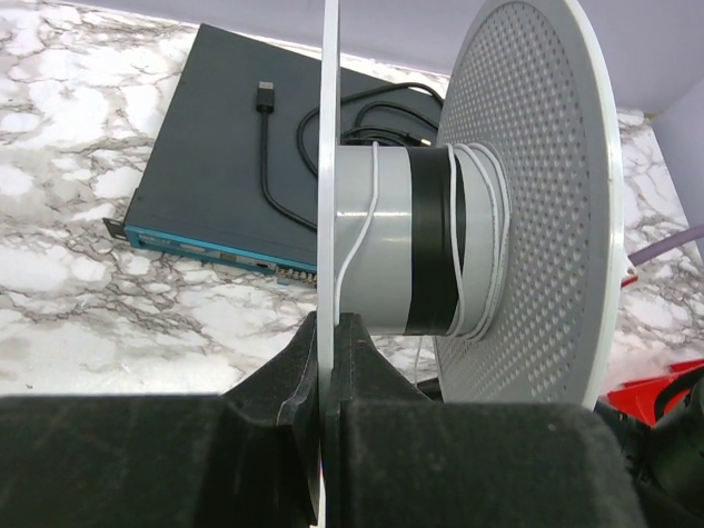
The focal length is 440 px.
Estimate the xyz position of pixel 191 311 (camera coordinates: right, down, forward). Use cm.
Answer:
(-16.2, 4.9, 44.1)

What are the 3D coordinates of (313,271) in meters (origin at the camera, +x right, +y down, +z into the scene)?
(-0.040, 0.008, 0.451)

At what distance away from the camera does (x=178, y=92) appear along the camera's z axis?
0.49 metres

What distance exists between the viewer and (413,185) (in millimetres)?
153

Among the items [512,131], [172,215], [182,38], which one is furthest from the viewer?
[182,38]

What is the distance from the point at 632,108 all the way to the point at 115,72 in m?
0.85

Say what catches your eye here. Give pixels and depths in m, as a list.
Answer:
- spool [531,199]: 0.132 m

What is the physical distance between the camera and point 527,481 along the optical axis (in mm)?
31

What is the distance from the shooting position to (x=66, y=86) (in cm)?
50.0

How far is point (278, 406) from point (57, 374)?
1.347 feet

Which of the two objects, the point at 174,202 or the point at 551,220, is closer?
the point at 551,220

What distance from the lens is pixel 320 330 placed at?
0.321 feet

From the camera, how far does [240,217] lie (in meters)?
0.45

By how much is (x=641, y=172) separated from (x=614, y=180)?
77.4 cm

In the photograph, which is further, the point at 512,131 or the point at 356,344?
the point at 512,131

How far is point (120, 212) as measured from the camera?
46.0 centimetres

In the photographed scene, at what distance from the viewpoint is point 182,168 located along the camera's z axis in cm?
45.2

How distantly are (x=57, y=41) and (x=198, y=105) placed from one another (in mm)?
204
